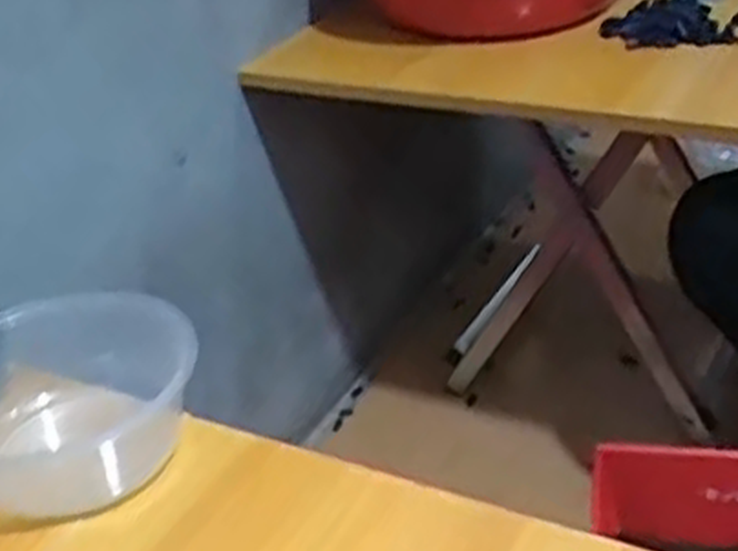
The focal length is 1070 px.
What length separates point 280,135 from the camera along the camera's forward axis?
4.311 ft

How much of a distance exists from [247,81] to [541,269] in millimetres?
600

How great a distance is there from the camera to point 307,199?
1.398 m

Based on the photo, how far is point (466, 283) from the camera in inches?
62.43

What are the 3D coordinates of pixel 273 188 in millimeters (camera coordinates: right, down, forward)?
(-104, -94, 1160)

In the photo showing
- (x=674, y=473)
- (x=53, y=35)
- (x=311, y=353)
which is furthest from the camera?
(x=311, y=353)

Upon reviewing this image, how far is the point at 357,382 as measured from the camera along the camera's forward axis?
1383 millimetres

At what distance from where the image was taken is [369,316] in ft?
5.110

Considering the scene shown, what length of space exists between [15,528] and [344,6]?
755 mm

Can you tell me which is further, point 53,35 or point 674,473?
point 674,473

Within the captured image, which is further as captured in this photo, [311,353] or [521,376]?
[521,376]

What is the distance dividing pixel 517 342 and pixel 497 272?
0.593 feet

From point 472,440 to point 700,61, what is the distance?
0.554 m

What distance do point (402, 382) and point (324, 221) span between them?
1.102 ft

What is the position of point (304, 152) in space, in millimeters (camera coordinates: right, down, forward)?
(-81, -153, 1333)

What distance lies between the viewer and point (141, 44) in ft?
3.071

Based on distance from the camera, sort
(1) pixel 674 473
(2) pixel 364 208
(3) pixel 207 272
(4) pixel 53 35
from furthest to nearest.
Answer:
(2) pixel 364 208, (3) pixel 207 272, (1) pixel 674 473, (4) pixel 53 35

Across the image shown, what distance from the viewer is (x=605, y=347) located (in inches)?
57.95

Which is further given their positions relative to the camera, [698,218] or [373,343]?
[373,343]

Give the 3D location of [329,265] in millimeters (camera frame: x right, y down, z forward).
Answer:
(-55, -14, 1497)

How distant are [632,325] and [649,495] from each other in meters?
0.268

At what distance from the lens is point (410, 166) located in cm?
134.1

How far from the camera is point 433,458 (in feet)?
4.376
